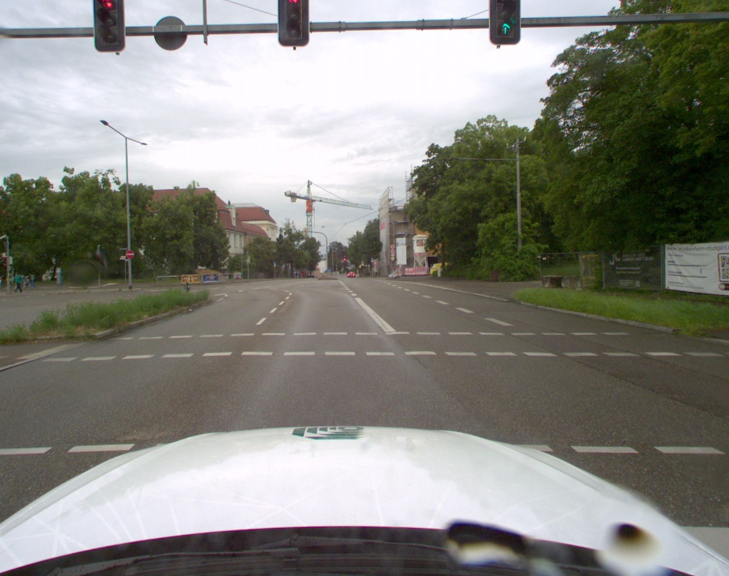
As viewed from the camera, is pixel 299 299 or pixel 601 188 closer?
pixel 601 188

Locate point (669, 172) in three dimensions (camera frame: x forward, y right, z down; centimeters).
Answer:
(1654, 1080, -411)

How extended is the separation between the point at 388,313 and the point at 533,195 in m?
29.1

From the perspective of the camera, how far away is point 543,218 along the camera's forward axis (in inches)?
1619

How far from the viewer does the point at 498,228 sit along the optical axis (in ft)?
118

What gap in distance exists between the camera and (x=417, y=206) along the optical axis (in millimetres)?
53057

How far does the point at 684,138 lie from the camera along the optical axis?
1358 centimetres

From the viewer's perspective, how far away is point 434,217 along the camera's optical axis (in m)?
40.7

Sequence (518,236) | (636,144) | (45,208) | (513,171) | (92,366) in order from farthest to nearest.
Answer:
(45,208)
(513,171)
(518,236)
(636,144)
(92,366)

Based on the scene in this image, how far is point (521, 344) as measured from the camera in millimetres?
8754

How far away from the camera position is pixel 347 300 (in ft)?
63.5

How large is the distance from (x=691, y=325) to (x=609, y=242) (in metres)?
9.88

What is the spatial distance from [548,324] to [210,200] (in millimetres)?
55019

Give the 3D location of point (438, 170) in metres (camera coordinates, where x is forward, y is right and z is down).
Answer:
(43.78, 7.16, -11.58)

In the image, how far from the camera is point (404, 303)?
1731cm

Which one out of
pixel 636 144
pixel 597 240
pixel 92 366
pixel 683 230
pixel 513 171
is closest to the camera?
pixel 92 366

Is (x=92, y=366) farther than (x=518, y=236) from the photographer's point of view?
No

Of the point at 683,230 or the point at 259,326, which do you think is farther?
the point at 683,230

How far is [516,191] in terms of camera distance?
37068 millimetres

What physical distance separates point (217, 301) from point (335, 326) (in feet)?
33.7

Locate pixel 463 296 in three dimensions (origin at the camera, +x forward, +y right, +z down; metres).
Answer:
(20.68, 4.45, 0.37)

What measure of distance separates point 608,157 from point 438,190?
26142mm

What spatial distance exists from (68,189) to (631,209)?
64.1 metres
